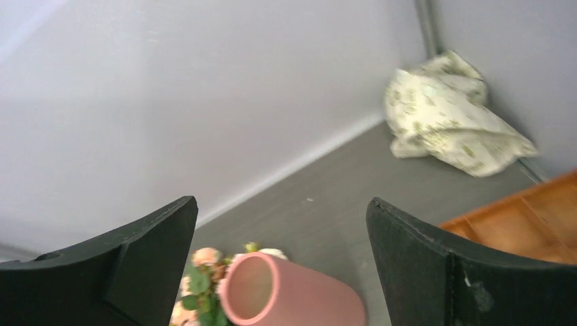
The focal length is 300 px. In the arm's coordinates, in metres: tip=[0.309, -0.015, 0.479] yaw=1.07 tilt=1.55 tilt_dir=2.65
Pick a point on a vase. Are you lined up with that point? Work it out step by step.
Vase: at (277, 293)
Going straight down, the gripper lands: below the picture
Gap right in the picture ≈ -0.124 m
Gap up in the picture ≈ 0.019 m
Picture right, in the arm's axes = (cos(yaw), sin(yaw)) = (cos(1.07), sin(1.07)) = (0.480, 0.877)
Picture up, in the arm's axes = (-sin(yaw), cos(yaw)) = (-0.877, 0.480)
Move = gap right × picture right + gap up × picture up = -0.124 × (0.480, 0.877) + 0.019 × (-0.877, 0.480) = (-0.076, -0.100) m
Goal = tip + move = (0.309, -0.015) + (-0.076, -0.100) = (0.233, -0.115) m
Distance to move = √((-0.076)² + (-0.100)²) = 0.126 m
Lined up (within 0.02 m)? 0.126 ≥ 0.02, so no
